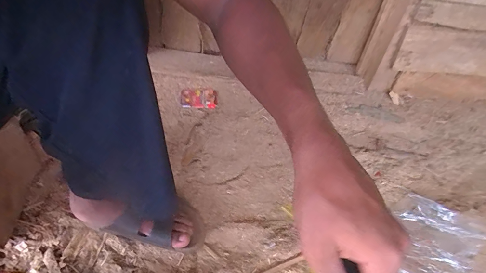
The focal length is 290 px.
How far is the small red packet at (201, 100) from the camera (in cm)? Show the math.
Edges: (180, 99), (218, 99)
True size ~ 10.6 cm
Size in the image = 218 - 180 = 38 px
Depth = focal length * true size / size in the image = 290 * 10.6 / 38 = 80.9 cm
